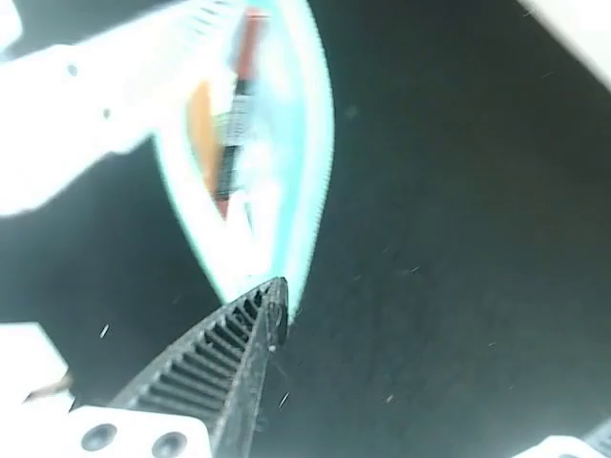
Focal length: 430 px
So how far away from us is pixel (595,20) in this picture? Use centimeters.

43.2 centimeters

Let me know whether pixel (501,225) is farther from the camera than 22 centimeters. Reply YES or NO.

YES

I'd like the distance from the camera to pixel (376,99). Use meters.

0.404 meters

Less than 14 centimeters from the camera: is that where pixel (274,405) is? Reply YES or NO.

NO

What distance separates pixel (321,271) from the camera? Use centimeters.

35.2 centimeters

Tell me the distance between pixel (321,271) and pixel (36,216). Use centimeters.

22.3 centimeters

